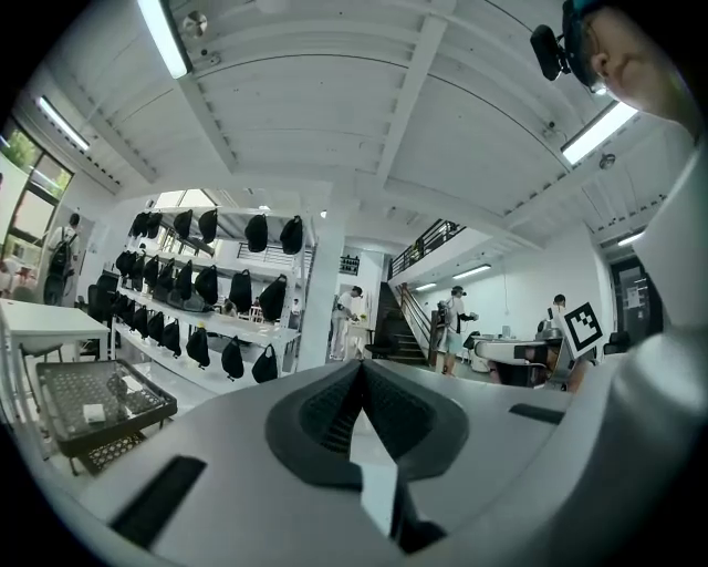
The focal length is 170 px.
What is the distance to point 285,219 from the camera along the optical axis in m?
1.198

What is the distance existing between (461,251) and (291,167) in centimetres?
328.2

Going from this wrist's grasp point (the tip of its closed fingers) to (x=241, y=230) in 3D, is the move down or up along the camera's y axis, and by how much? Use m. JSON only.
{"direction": "up", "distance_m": 0.534}

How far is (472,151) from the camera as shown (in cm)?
119.4

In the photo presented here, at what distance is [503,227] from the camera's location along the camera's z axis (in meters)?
1.939

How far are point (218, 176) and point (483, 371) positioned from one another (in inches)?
218.92

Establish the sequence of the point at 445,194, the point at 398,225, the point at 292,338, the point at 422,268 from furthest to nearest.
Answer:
the point at 398,225, the point at 422,268, the point at 445,194, the point at 292,338

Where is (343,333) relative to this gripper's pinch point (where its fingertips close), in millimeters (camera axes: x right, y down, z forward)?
(-264, 1041, 3251)

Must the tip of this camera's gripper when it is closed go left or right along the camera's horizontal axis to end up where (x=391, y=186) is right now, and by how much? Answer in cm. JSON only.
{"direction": "right", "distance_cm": 40.4}

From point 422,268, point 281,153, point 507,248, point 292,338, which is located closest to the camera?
point 292,338

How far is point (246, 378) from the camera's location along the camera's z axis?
39.58 inches

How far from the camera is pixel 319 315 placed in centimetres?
143.7

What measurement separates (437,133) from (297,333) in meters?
2.204

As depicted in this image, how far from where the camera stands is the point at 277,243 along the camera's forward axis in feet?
5.152

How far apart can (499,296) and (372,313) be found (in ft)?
9.680

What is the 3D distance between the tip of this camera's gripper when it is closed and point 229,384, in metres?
1.299

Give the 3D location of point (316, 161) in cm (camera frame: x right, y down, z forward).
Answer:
(-45.2, -139.6, 167.5)

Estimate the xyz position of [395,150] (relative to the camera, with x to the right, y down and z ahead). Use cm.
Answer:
(35.9, -118.9, 126.8)

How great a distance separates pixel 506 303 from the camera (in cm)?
289.0

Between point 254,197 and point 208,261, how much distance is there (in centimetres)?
541.0

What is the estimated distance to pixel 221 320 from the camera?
1071mm

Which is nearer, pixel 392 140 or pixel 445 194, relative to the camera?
pixel 392 140

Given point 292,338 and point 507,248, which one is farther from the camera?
point 507,248

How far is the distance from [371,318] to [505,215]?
3.041 m

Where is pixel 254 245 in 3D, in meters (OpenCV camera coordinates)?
(-0.661, -0.235, 0.988)

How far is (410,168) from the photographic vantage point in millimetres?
1623

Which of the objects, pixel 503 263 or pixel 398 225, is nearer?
pixel 503 263
